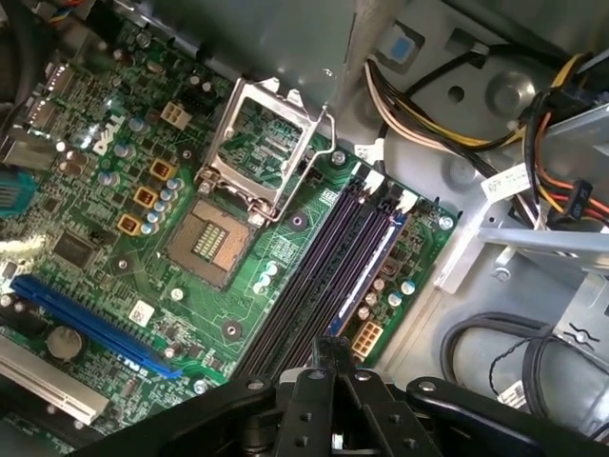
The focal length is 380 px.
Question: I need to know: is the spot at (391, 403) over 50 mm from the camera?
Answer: yes

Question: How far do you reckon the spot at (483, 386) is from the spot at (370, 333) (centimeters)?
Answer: I get 8.9 cm.

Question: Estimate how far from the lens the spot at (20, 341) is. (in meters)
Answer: It's 0.225 m away.

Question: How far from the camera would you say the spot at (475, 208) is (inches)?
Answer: Roughly 8.9 in.

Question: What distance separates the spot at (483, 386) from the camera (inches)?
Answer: 9.2 in.

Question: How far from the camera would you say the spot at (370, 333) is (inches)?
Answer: Approximately 8.2 in.

